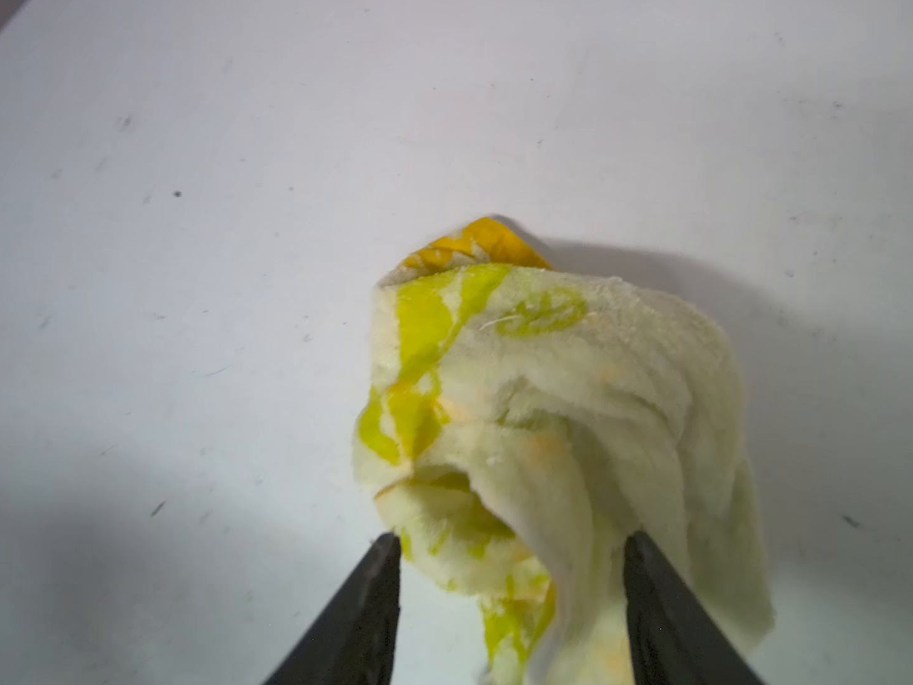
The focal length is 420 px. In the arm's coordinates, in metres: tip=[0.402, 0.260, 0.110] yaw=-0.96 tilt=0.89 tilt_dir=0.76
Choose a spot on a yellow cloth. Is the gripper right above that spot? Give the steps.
Yellow cloth: at (564, 384)
Spot straight below the gripper: (533, 545)
Offset right in the picture: about 0.010 m
Offset up in the picture: about 0.043 m
Picture right, in the arm's axes = (cos(yaw), sin(yaw)) = (cos(-0.96), sin(-0.96)) = (0.574, -0.819)
Picture up, in the arm's axes = (-sin(yaw), cos(yaw)) = (0.819, 0.574)
Move = offset right * picture right + offset up * picture up = 0.010 * (0.574, -0.819) + 0.043 * (0.819, 0.574) = (0.041, 0.016) m
New position = tip + move = (0.402, 0.260) + (0.041, 0.016) = (0.443, 0.276) m
Distance to move = sqrt(0.041^2 + 0.016^2) = 0.044 m
Lined up (within 0.02 m)? 0.044 >= 0.02, so no
